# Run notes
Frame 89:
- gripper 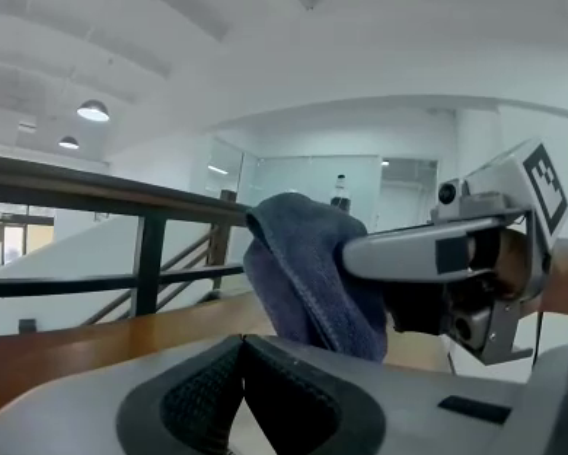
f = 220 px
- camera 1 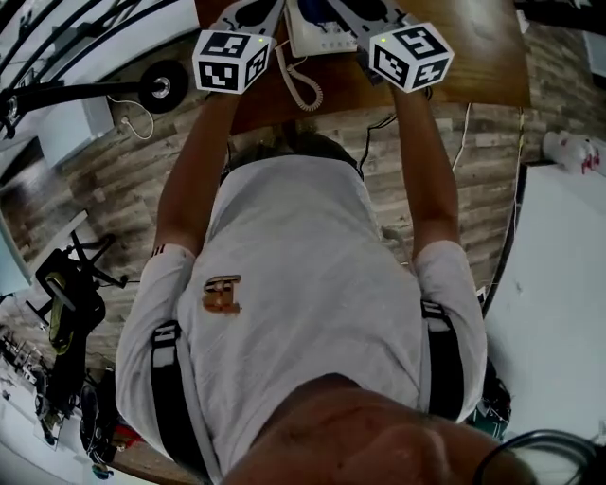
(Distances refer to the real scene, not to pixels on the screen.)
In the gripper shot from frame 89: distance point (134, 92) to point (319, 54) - 15.0 ft.
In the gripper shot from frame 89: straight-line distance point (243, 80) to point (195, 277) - 11.5 ft.
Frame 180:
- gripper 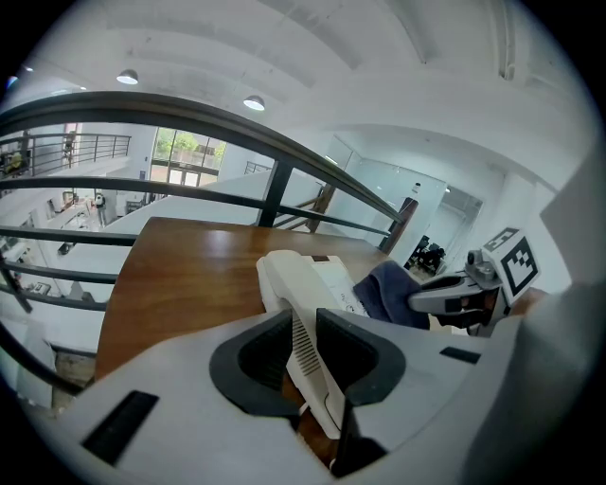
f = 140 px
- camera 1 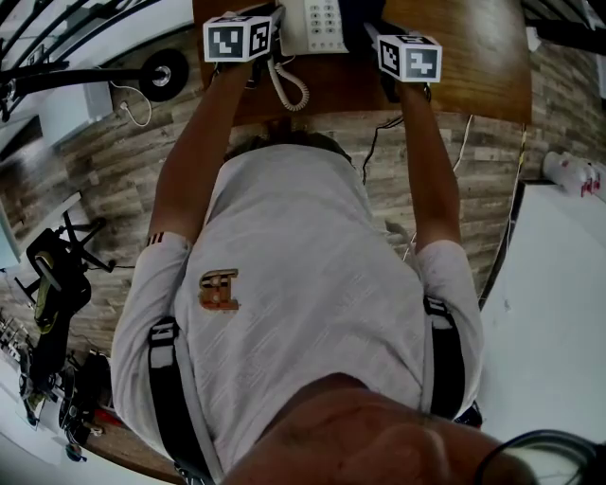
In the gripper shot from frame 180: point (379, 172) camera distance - 13.9 ft.
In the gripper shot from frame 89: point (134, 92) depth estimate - 13.7 ft.
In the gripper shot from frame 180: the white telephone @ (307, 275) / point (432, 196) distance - 16.5 ft.
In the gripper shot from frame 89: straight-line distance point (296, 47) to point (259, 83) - 2.4 ft.
